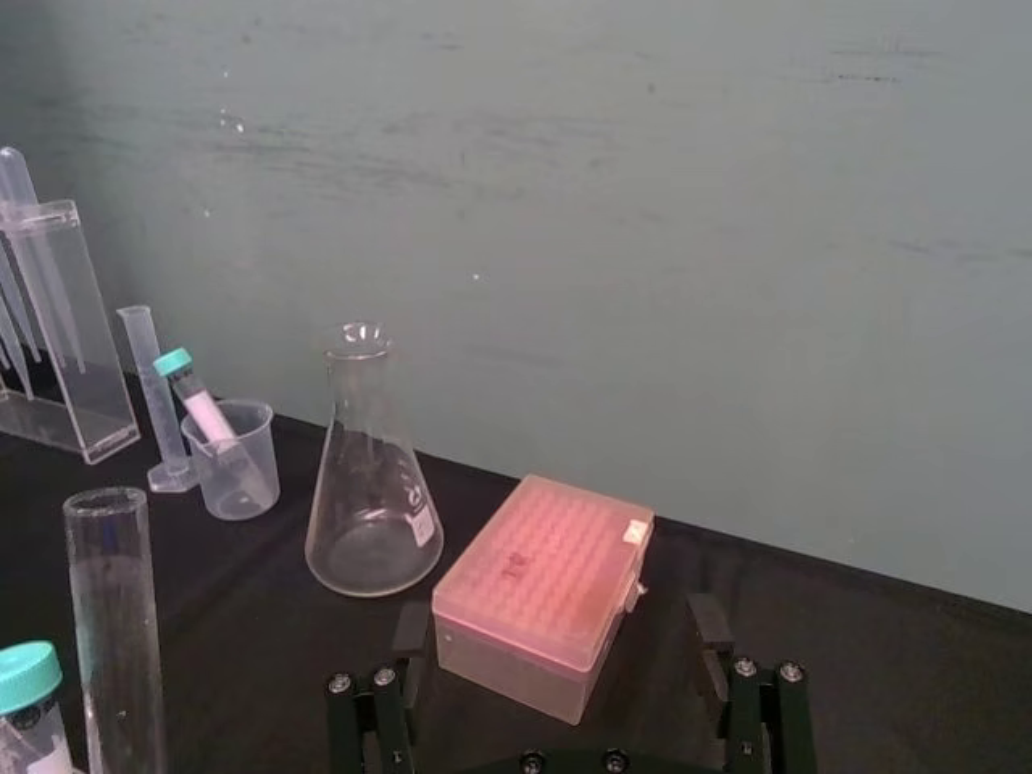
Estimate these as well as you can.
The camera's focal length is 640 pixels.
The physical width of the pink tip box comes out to 0.087 metres.
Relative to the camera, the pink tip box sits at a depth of 0.318 metres.
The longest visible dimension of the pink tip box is 0.125 metres.
